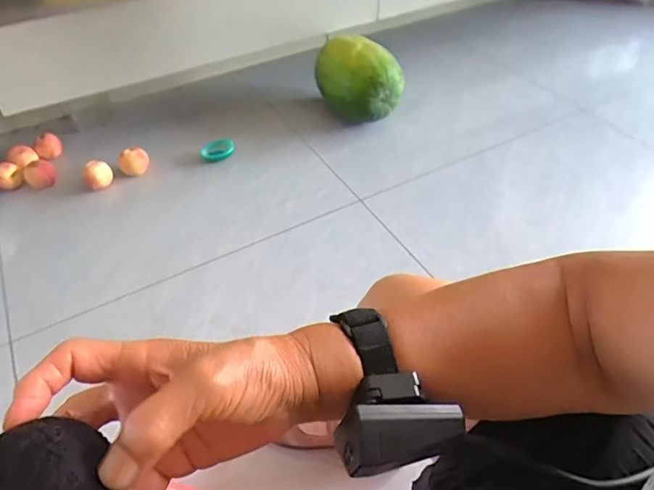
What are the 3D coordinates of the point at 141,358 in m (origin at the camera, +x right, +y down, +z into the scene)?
(-0.098, 0.060, 0.252)

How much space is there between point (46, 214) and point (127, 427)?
44.76 inches

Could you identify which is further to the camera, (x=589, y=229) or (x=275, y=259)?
(x=589, y=229)

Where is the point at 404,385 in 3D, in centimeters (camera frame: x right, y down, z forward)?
(4.4, 7.9, 26.9)

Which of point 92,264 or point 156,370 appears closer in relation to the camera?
point 156,370

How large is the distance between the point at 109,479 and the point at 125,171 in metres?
1.17

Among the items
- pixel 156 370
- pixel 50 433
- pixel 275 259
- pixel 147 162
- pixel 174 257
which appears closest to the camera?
pixel 50 433

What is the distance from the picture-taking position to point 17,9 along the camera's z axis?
1.19 m

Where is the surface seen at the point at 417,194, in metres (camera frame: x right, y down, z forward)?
(0.226, -0.126, 1.188)

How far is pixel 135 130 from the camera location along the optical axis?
1521mm

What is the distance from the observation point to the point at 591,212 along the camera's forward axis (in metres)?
1.36

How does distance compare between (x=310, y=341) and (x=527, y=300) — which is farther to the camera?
(x=527, y=300)

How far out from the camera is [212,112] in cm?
146.1

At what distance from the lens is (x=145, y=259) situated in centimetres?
108.3

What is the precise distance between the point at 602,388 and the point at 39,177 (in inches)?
52.07

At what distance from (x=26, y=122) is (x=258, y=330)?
105.0 cm

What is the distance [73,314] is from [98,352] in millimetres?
821

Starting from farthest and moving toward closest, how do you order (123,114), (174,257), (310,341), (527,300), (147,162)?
(123,114) > (147,162) > (174,257) > (527,300) > (310,341)

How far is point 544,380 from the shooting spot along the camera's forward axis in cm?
30.6

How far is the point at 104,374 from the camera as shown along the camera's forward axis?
25.1 cm

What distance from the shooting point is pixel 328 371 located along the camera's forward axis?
0.27 meters

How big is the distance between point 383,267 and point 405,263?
0.183ft

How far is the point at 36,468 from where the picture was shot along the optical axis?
0.20 meters
